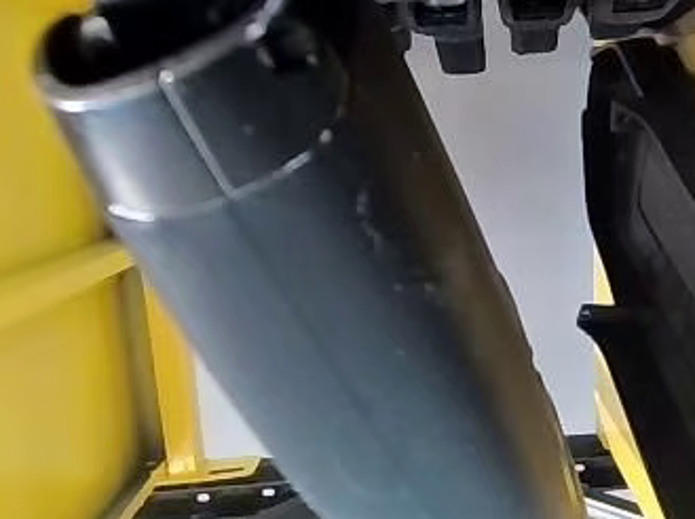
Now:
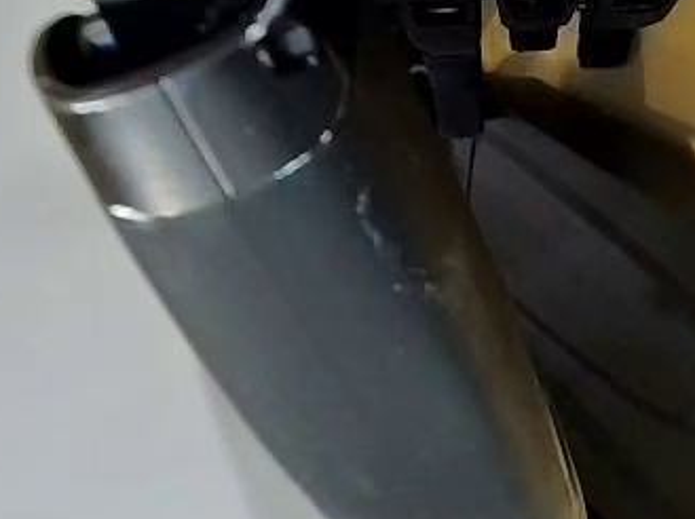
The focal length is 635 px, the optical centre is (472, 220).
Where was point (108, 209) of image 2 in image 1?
on the gripper
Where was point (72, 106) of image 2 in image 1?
on the gripper
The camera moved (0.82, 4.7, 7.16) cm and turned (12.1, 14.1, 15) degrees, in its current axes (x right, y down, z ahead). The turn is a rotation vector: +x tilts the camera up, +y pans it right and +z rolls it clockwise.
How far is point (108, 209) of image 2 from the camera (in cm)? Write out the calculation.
Match in image 1: it moves with the camera, so can't triangulate
Estimated depth ≈ 5.5 cm
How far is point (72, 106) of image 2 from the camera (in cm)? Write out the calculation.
Match in image 1: it moves with the camera, so can't triangulate
Estimated depth ≈ 5.0 cm
